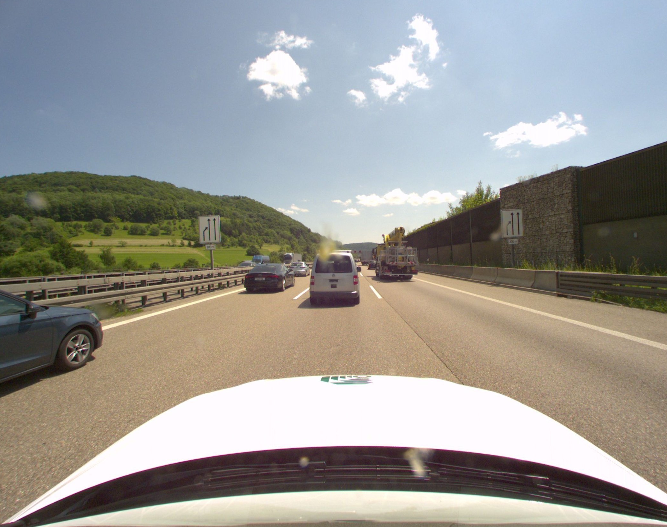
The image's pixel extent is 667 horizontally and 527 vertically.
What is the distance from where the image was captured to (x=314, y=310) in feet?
31.5

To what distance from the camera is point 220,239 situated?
18282mm

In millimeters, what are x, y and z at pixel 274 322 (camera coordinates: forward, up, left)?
(7797, -1439, 1458)

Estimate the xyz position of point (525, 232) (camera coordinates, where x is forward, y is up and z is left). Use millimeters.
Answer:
(17464, 1770, -10985)

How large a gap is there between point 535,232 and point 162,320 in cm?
1923

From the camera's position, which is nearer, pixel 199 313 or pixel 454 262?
pixel 199 313

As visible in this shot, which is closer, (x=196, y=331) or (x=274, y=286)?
(x=196, y=331)

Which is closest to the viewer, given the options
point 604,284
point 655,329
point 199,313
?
point 655,329

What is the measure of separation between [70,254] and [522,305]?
85845 mm

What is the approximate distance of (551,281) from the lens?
1280 cm

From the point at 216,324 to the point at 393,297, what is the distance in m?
6.81

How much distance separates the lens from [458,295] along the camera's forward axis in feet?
40.4

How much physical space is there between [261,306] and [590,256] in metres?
16.0

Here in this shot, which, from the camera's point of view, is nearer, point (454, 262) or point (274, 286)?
point (274, 286)

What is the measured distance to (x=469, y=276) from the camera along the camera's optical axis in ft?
69.5

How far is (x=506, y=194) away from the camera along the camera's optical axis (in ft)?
65.3

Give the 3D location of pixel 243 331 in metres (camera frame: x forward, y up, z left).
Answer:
(6.75, -1.45, 1.93)

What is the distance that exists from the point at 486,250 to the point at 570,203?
25.6 ft

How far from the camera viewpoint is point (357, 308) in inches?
379

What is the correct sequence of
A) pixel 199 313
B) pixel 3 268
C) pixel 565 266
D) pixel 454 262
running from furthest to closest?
1. pixel 454 262
2. pixel 3 268
3. pixel 565 266
4. pixel 199 313

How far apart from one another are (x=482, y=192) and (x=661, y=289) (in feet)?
79.7

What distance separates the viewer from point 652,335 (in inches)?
225

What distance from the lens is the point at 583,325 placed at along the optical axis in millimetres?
6627
